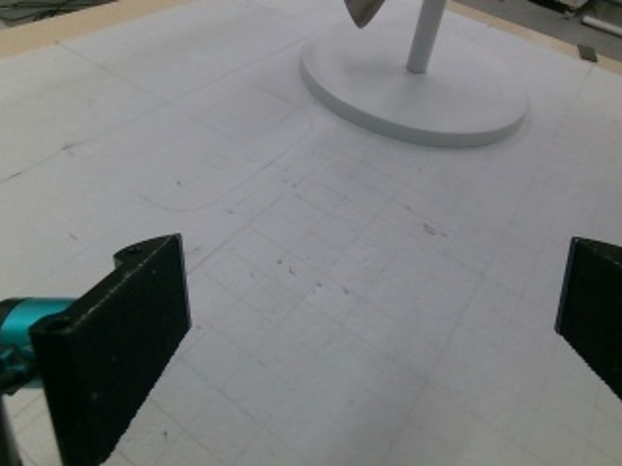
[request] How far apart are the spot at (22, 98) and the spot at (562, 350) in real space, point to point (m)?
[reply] 0.379 m.
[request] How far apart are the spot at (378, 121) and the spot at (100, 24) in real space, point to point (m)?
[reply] 0.277 m.
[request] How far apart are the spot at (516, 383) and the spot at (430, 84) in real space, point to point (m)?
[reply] 0.262 m.
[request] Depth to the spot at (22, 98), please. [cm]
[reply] 30.3 cm.
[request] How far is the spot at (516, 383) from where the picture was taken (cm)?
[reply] 19.6 cm.
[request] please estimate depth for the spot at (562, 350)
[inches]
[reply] 8.3 in.
